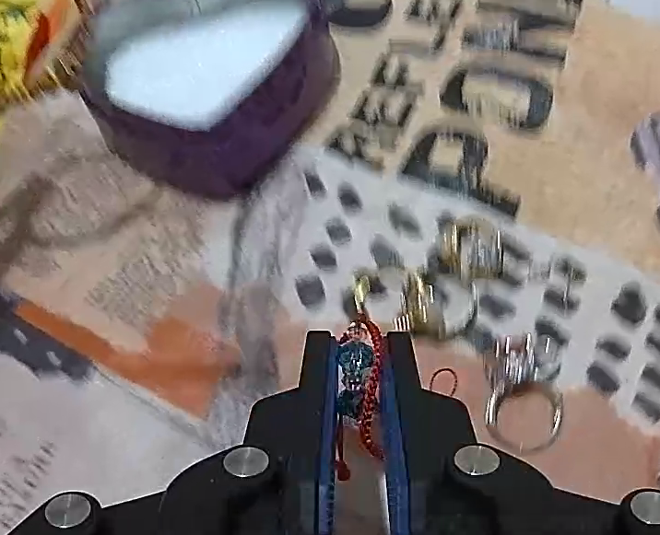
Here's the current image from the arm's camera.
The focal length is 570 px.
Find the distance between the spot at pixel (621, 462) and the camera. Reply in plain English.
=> 5.2 inches.
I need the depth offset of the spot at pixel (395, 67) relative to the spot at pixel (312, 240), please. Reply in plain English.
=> It's 1.2 inches farther away.
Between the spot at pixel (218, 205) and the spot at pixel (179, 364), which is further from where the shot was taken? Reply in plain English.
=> That's the spot at pixel (218, 205).
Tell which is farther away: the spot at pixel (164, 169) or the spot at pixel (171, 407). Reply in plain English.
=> Farther: the spot at pixel (164, 169)
